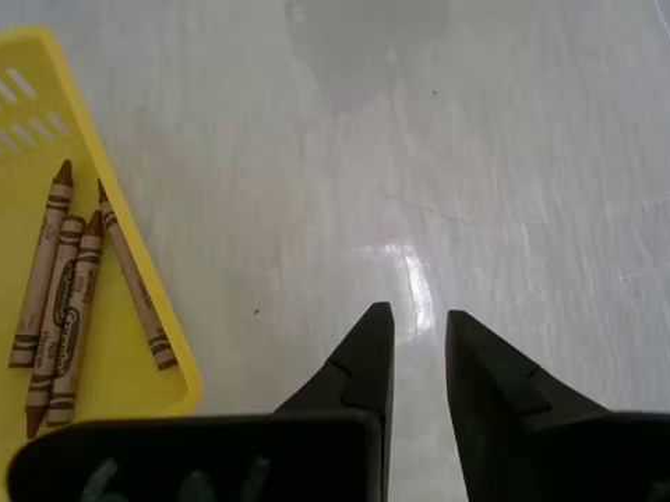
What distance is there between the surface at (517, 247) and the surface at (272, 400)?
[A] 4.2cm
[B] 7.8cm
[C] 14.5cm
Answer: C
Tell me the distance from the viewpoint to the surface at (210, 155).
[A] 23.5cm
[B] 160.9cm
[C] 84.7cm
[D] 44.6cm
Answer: A
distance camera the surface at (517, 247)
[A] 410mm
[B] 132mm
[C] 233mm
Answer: C
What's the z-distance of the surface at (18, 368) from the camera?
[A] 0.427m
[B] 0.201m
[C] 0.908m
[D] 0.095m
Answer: B
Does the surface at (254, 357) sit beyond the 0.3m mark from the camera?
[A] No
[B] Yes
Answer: A
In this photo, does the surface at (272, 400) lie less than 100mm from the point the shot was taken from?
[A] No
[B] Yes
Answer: A
